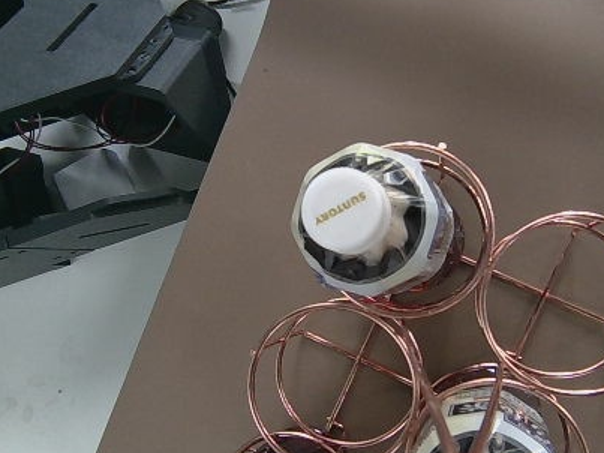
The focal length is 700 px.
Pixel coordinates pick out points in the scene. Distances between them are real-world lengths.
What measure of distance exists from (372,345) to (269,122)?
0.537 feet

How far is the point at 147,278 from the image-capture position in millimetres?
586

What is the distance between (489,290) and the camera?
0.44 m

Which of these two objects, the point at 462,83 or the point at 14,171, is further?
the point at 14,171

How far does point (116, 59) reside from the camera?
453mm

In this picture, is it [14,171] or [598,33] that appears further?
[14,171]

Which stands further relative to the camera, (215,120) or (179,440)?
(215,120)

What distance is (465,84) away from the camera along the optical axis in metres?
0.45

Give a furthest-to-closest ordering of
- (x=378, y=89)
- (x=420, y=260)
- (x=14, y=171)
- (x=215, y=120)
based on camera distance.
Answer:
(x=14, y=171) > (x=215, y=120) > (x=378, y=89) > (x=420, y=260)

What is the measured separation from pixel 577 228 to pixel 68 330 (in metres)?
0.42

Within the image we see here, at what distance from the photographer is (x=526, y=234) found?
43.9cm

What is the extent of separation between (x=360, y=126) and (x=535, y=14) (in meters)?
0.13

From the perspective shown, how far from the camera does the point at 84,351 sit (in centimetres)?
59.5

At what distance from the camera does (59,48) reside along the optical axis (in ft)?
1.52

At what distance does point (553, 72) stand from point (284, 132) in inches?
6.92

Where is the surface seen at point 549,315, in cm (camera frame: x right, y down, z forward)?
(15.5, 5.6, 43.4)

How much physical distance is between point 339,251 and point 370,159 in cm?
3.8

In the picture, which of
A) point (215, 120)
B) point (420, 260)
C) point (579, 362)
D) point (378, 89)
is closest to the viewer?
point (420, 260)

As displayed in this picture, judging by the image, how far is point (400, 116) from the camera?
1.499ft

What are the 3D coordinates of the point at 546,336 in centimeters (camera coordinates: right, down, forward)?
(15.4, 6.9, 43.4)

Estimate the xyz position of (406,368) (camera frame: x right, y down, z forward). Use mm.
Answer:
(68, 92, 446)

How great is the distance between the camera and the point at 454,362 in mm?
442

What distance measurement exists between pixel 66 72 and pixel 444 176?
9.74 inches
